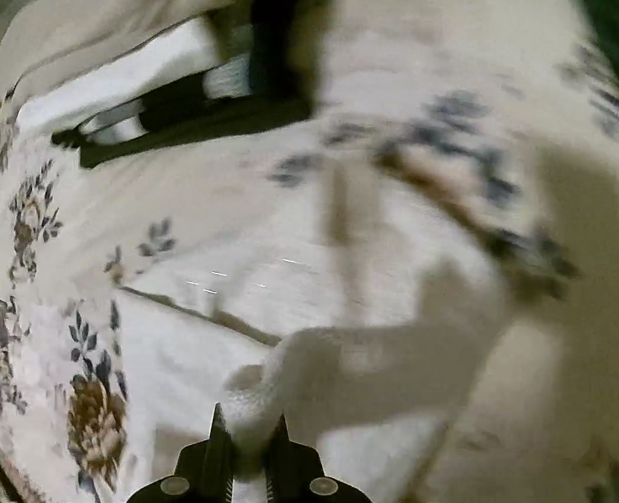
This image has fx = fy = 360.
Could you estimate how far pixel (153, 141) is from the camera? Tell me briefly.
=> Somewhere near 321 millimeters.
What distance separates pixel (314, 131) from the camera? Tell me briefly.
=> I'd say 299 millimeters.
Which lies at the greater depth: pixel (227, 484) or pixel (238, 67)? Tell me briefly.
=> Pixel (238, 67) is deeper.
Estimate the distance from the camera to pixel (185, 59). Tell me briefly.
=> Estimated at 238 millimeters.
Which object has the greater depth, pixel (37, 113) or pixel (207, 55)? Tell me briefly.
=> That's pixel (37, 113).
